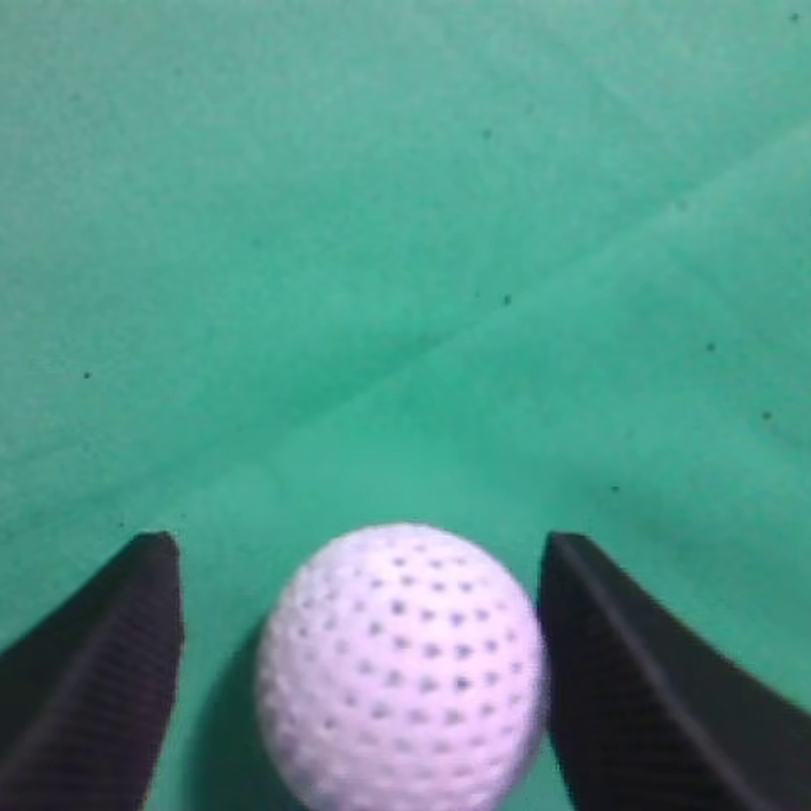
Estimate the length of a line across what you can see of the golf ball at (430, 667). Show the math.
Real span ≈ 3.6 cm
Edge pixels: (257, 667), (544, 667)
Span in pixels = 544 - 257 = 287 px
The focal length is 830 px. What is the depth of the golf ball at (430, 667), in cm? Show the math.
Depth = focal length · real span / span in pixels = 830 · 3.6 / 287 = 10.4 cm
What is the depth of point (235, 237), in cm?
13.6
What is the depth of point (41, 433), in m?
0.130
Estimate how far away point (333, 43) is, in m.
0.139
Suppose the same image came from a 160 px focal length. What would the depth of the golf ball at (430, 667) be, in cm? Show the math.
Depth = focal length · real span / span in pixels = 160 · 3.6 / 287 = 2.0 cm
